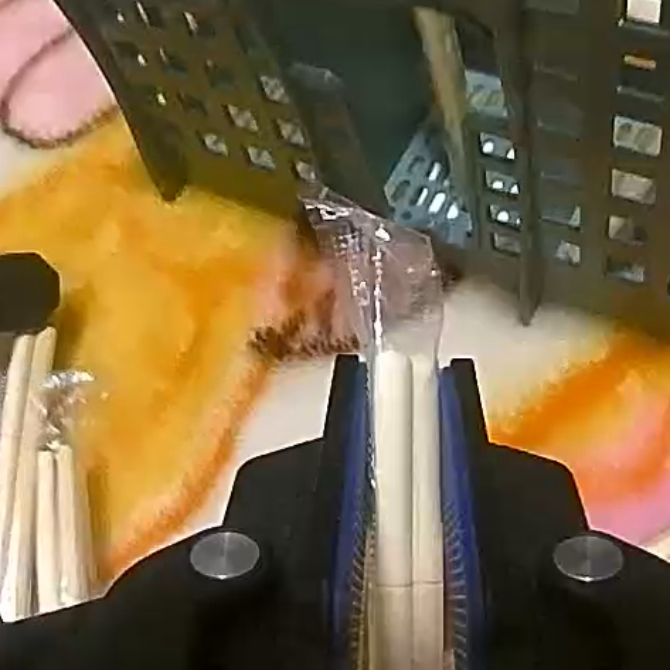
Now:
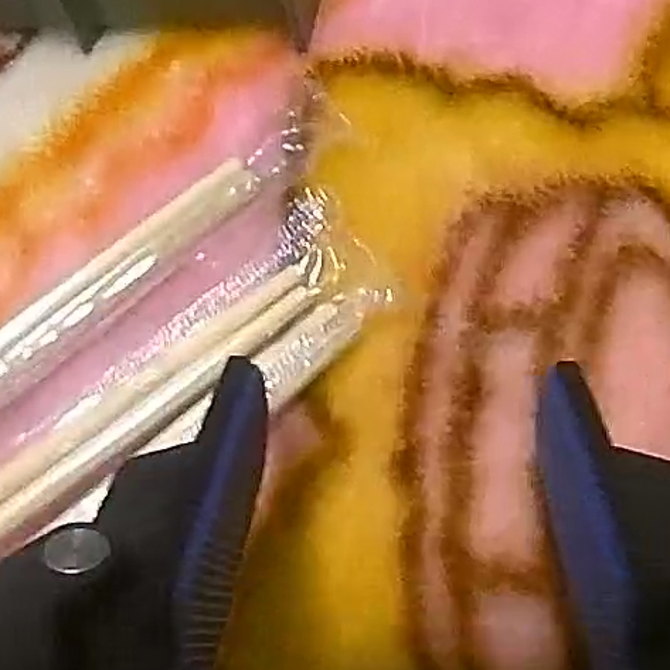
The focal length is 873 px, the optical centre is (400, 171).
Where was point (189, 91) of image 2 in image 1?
[650, 420]
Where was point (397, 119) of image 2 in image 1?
out of view
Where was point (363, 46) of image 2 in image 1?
out of view
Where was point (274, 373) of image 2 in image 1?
out of view
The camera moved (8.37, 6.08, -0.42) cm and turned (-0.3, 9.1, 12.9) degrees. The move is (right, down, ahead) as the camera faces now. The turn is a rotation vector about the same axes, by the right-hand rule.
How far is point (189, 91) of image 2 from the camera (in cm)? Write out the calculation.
Match in image 1: (650, 420)
Lens distortion: too large to triangulate
Depth by eye ≈ 19.3 cm
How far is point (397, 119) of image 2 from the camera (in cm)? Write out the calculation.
Match in image 1: out of view, so can't triangulate
Depth by eye ≈ 17.8 cm
